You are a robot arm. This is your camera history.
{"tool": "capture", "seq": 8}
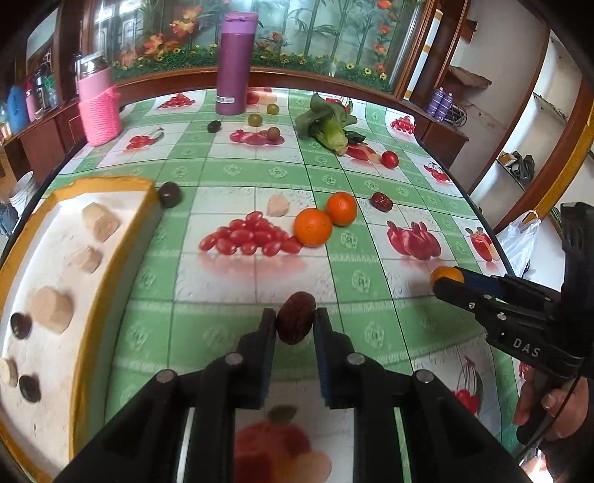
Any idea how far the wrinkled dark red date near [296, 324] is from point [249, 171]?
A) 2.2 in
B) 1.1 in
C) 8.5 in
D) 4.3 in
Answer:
C
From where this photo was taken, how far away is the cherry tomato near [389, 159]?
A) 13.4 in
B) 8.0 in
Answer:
A
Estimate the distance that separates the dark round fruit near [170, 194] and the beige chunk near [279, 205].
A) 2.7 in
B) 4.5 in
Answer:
B
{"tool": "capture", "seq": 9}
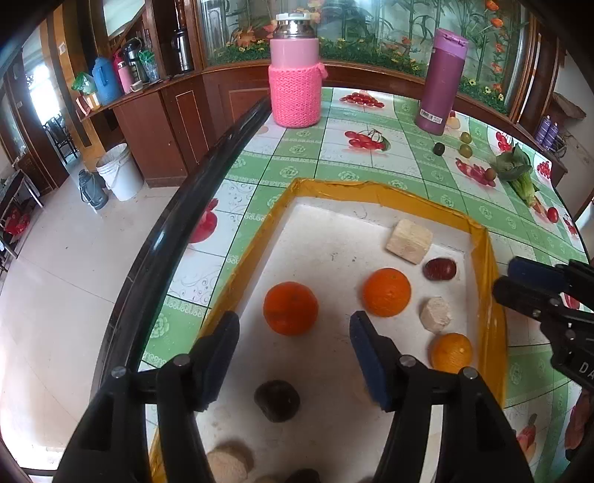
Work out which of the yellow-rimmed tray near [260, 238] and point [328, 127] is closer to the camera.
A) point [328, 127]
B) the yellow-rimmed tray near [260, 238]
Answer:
B
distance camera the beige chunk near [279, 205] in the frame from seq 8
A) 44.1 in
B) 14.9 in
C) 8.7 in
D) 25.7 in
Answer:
C
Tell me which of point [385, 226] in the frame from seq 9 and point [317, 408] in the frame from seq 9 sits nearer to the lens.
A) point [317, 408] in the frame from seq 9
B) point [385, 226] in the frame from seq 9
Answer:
A
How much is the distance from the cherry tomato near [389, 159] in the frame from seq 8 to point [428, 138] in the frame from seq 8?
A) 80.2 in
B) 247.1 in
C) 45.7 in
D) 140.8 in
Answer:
C
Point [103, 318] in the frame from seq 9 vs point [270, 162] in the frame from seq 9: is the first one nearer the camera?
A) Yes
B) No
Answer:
B
